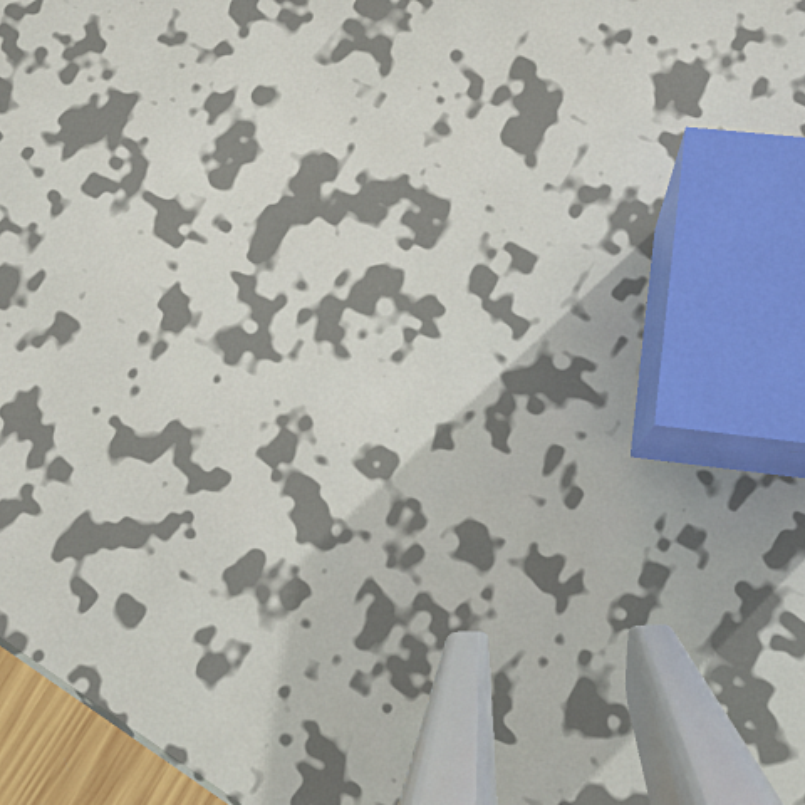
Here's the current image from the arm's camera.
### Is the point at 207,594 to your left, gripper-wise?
yes

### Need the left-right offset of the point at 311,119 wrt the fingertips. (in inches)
left: 1.4 in

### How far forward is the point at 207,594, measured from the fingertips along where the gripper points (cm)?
3.5 cm

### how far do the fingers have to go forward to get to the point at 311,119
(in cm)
8.0 cm

